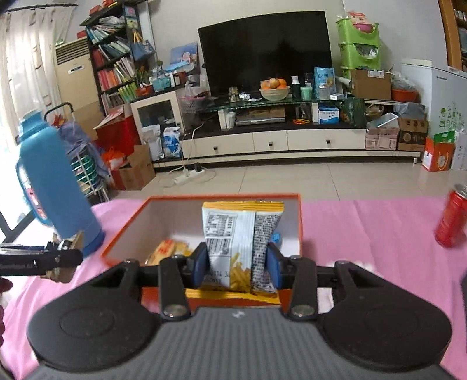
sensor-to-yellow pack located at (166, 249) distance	387 mm
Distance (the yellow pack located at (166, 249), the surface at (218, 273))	306 mm
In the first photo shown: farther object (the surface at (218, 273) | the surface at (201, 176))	the surface at (201, 176)
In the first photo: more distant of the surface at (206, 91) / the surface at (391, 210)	the surface at (206, 91)
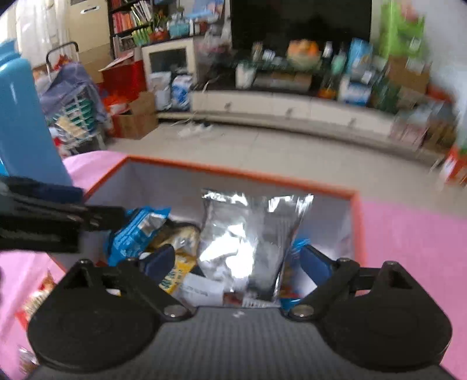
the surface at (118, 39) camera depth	1499 mm
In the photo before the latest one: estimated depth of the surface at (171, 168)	1782 mm
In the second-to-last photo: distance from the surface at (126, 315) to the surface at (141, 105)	1947 mm
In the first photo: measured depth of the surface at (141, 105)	1624 mm
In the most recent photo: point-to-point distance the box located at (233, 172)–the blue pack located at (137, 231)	126 mm
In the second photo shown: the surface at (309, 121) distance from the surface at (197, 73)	872 mm
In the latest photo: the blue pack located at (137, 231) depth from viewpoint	222 mm
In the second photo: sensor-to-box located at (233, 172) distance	222 mm
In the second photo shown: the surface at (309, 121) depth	1279 mm
